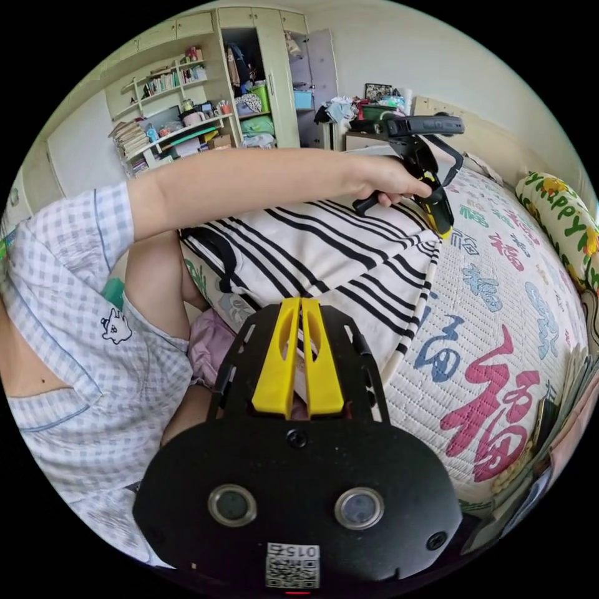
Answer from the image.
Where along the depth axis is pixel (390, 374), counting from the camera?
0.150 m
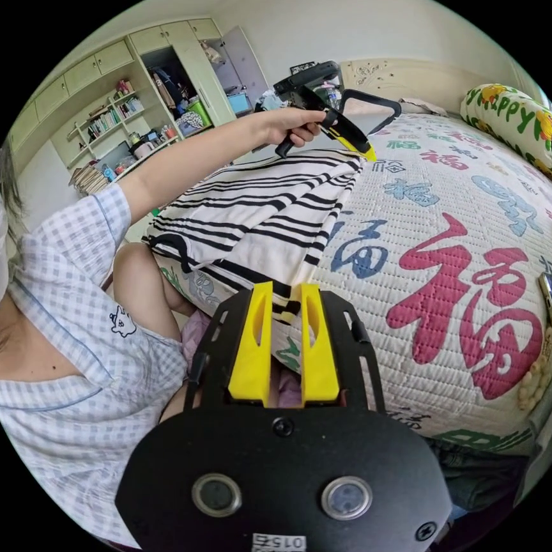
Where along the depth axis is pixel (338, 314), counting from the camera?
0.089 m
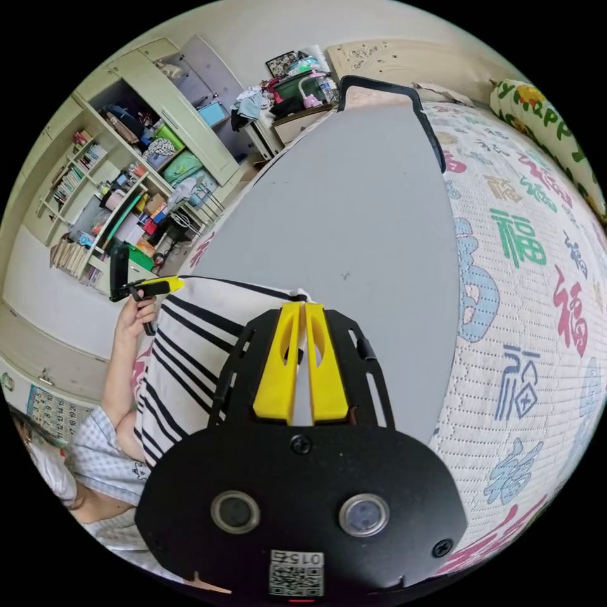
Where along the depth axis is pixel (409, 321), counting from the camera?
0.154 m
